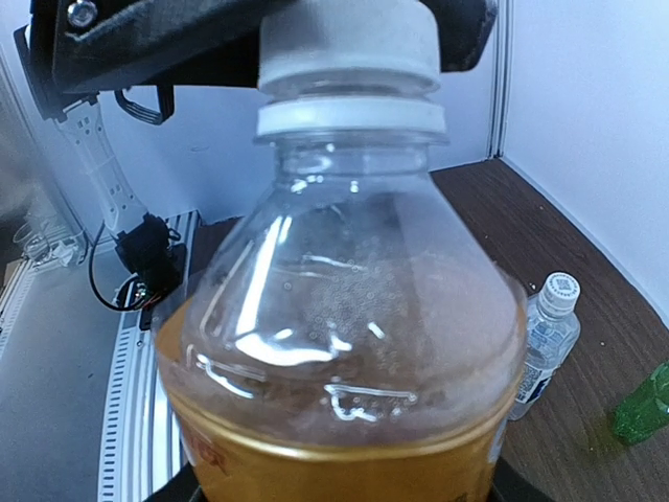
- left or right: which way must the white cap at x=560, y=292 be moved to line up with the gripper?
- Left.
- Horizontally, is the bottle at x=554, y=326 to the left or right of the gripper in the frame?
- Right.
- fingertips past the white cap at x=560, y=292 after moving the gripper 0.09 metres forward?
- No.
- If the camera-carrying gripper advances 0.078 metres, do the fingertips stop short of the point even with the bottle?
- Yes.
